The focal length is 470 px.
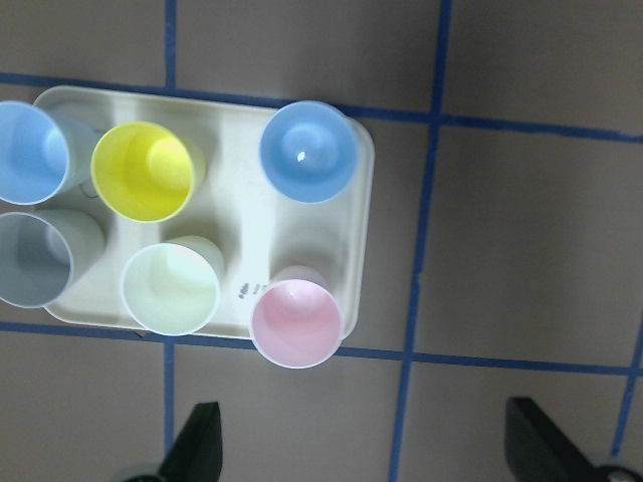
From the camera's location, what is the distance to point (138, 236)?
0.45 meters

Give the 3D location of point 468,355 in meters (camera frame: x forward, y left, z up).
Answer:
(0.480, -0.149, -0.117)

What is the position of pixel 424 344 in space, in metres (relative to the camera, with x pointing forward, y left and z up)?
(0.476, -0.102, -0.104)

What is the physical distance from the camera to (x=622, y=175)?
0.44 meters

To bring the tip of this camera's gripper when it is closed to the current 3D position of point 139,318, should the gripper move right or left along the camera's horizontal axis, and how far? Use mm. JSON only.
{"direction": "left", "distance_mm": 163}

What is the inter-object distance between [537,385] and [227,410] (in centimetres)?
32.4

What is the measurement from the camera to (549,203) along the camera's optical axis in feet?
1.47

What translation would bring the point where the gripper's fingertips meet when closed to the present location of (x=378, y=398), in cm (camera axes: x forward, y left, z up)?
(32.6, -4.4, -10.5)

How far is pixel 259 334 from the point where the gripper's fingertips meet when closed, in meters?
0.24

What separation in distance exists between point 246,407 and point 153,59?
348mm

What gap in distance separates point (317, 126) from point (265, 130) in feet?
0.20

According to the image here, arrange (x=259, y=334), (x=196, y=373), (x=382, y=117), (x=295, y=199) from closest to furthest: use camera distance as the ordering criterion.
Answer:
(x=295, y=199), (x=259, y=334), (x=382, y=117), (x=196, y=373)

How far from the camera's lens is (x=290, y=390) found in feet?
1.58

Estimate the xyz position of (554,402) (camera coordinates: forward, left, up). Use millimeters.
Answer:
(492, -243, -169)

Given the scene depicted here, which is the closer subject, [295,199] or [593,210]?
[295,199]

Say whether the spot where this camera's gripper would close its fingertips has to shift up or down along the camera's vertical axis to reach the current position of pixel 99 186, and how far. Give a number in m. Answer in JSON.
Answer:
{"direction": "up", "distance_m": 0.101}

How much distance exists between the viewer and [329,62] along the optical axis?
1.361 feet

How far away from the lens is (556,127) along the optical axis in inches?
17.01

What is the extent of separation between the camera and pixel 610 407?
0.49 m

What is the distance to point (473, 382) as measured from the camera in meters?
0.49

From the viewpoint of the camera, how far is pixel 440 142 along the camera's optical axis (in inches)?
17.04

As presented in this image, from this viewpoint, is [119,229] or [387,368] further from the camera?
[387,368]

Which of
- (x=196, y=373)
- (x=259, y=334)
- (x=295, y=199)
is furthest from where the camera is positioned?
(x=196, y=373)

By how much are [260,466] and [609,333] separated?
1.280ft

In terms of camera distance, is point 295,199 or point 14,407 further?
point 14,407

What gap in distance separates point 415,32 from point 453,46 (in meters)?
0.04

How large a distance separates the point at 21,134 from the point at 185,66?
148 mm
